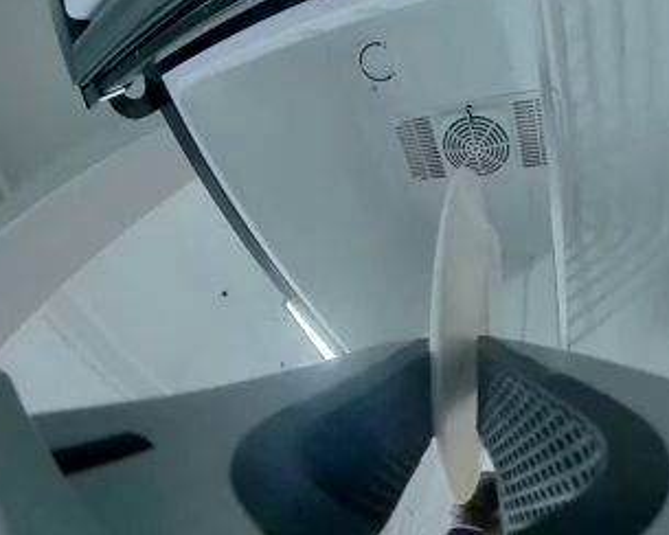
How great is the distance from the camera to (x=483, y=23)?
9.35 inches

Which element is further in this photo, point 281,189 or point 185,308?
point 185,308

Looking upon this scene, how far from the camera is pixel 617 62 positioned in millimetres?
194

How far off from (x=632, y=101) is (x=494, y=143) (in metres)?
0.163

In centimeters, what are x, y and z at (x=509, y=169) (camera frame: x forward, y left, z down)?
(34.2, -20.4, -11.2)

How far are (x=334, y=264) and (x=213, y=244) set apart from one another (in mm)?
2902

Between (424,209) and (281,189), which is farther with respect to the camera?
(424,209)

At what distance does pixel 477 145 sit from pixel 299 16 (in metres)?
0.269

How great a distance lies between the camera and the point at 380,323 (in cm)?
42.1

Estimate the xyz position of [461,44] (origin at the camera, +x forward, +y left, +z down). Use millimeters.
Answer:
(265, -115, -222)

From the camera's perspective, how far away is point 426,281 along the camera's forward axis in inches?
18.38

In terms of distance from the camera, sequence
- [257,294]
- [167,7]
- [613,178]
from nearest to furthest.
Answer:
[167,7] < [613,178] < [257,294]

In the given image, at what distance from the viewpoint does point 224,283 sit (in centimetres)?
315.1

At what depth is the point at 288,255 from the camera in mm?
314

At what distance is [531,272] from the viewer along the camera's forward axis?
38.2cm

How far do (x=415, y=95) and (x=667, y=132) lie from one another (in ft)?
0.967

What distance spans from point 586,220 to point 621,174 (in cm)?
8.3

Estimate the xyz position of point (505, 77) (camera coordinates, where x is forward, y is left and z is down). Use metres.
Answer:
(0.267, -0.165, -0.192)

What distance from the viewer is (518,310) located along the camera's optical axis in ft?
1.188

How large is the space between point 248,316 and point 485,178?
10.458 feet

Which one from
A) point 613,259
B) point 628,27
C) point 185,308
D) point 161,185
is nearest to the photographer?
point 628,27

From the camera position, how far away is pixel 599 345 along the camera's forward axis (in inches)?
10.98

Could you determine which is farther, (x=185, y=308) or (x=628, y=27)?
(x=185, y=308)
